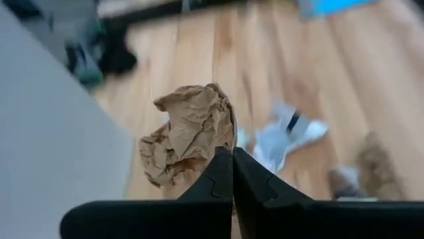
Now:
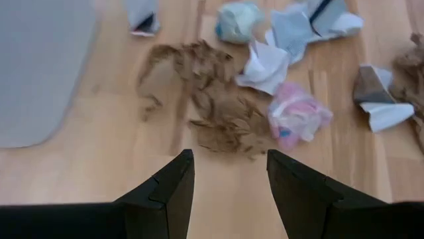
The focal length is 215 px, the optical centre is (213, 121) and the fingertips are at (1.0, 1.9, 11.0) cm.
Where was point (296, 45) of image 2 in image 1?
[278, 154]
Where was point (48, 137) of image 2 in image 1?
out of view
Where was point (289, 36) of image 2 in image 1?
[272, 148]
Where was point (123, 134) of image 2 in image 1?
out of view
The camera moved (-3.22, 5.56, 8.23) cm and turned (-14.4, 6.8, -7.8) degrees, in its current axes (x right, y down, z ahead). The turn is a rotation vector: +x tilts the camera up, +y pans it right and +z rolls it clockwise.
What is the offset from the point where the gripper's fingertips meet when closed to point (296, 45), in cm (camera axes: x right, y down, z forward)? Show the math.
In image 1: (278, 154)
Lens distortion: small
With the camera's turn undone = (278, 154) rotated by (14.4, -6.8, 7.8) degrees = (249, 106)
Parallax in y = 106 - 45 = 61 px
Pixels from centre = 106 - 121 = -15 px
Depth = (focal length × move down - pixels from centre × move ahead) / parallax = (215 × 5.56 - (-15) × 8.23) / 61 = (1195.4 - (-123.45)) / 61 = 1318.85 / 61 = 21.6 cm
Right of the camera = (x - centre x) × depth / focal length = (296 - 213) × 21.6 / 215 = 8.3 cm
Down from the camera = (y - centre y) × depth / focal length = (45 - 121) × 21.6 / 215 = -7.6 cm
From the fingertips = (right, down, depth) - fingertips = (8.3, -7.6, 21.6) - (1.0, 1.9, 11.0) = (7.3, -9.5, 10.6) cm
Between the fingers? no
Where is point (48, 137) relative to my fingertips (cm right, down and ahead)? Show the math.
In image 1: out of view, so can't triangulate
Estimated depth ≈ 21.2 cm
Right of the camera ≈ -16.6 cm
Down from the camera ≈ 1.5 cm
From the fingertips = (right, down, depth) - fingertips = (-16.6, 1.5, 21.2) - (1.0, 1.9, 11.0) = (-17.6, -0.4, 10.2) cm
Between the fingers? no
